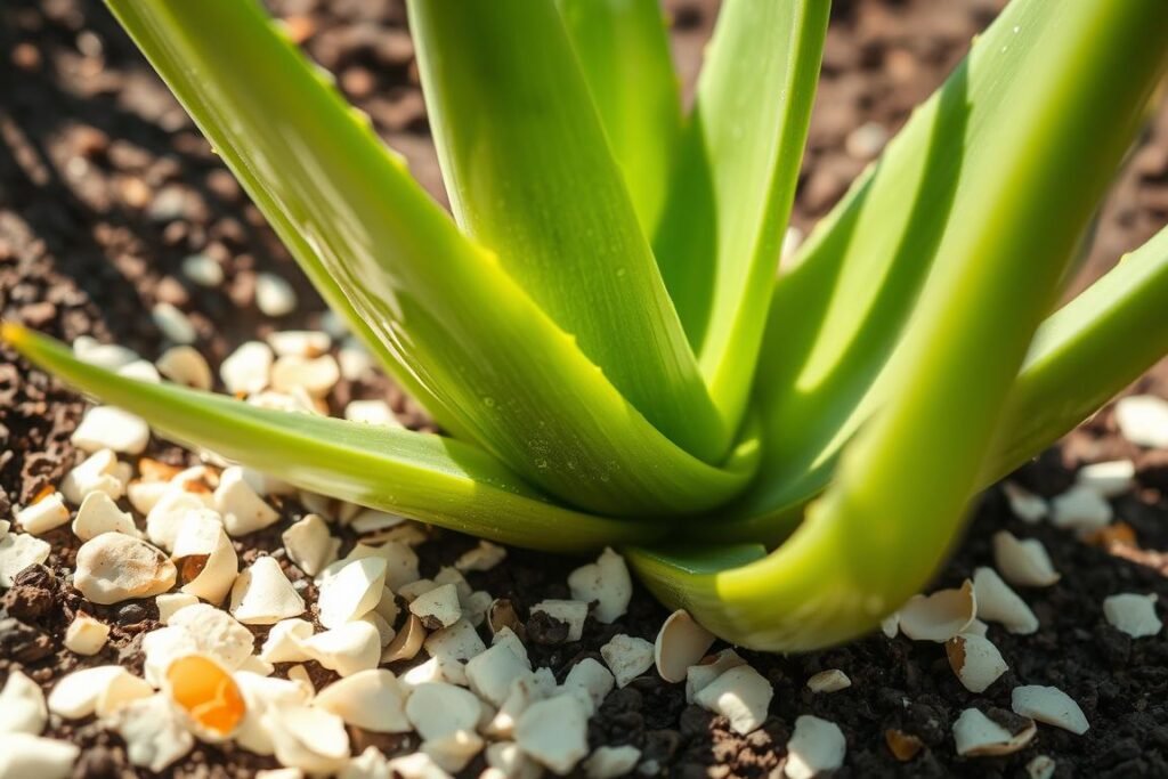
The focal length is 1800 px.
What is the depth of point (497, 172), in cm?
23.8
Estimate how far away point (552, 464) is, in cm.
25.4
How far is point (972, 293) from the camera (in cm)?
19.9
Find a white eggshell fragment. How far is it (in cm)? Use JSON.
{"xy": [1049, 707], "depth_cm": 26.1}
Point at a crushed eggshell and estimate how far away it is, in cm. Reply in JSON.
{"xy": [122, 569], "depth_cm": 26.5}
